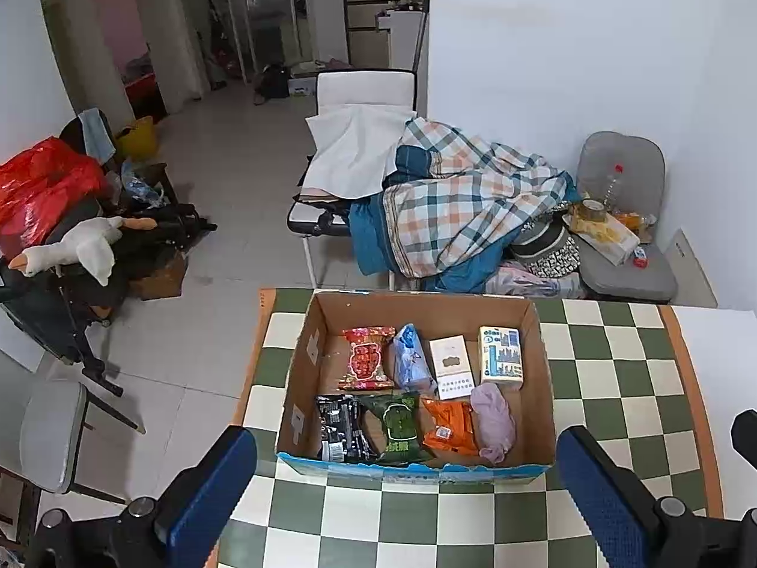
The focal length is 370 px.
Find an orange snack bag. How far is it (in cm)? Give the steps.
Location: (453, 433)
Opposite edges: (448, 400), (451, 451)
Size in the image = sqrt((451 - 448)**2 + (451 - 400)**2) = 51 px
True size ~ 7.1 cm
Distance = focal length * true size / size in the image = 370 * 7.1 / 51 = 51.5 cm
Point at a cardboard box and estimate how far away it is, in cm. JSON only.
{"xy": [319, 360], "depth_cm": 57.6}
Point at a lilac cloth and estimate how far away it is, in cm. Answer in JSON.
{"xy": [496, 428], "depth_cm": 48.1}
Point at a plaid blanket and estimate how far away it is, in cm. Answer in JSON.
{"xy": [483, 189], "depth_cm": 110.7}
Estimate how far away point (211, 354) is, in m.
1.435
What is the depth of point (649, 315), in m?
0.649
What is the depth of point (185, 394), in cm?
132.3
